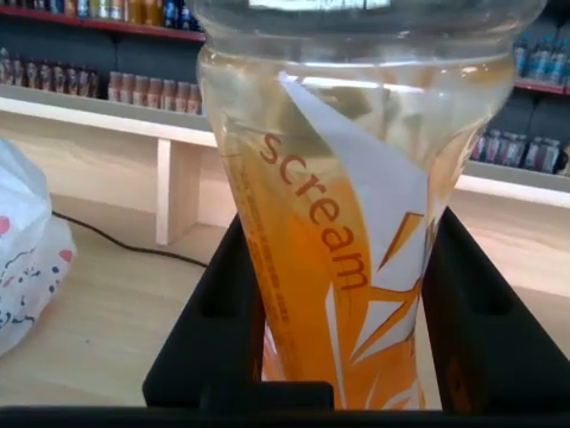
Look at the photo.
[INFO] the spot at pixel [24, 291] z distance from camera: 36 centimetres
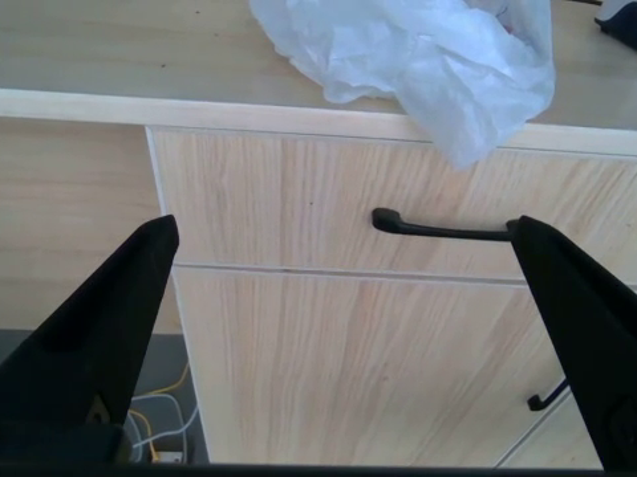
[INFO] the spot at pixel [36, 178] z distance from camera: 88 centimetres
